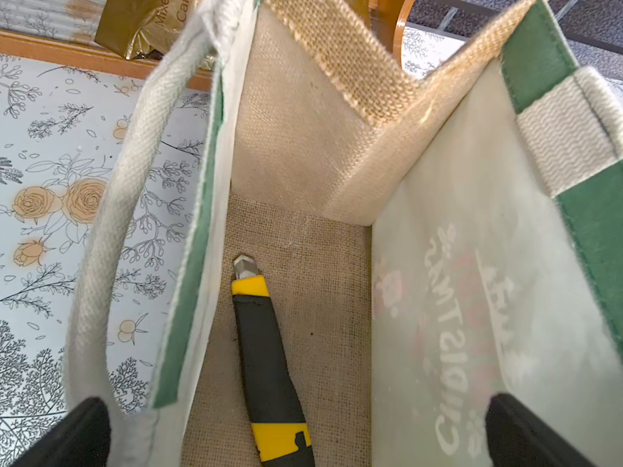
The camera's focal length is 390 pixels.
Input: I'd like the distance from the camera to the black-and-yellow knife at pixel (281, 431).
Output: 10.7 inches.
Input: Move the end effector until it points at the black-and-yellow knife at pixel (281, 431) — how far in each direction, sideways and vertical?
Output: Left: 0.3 inches / down: 6.9 inches.
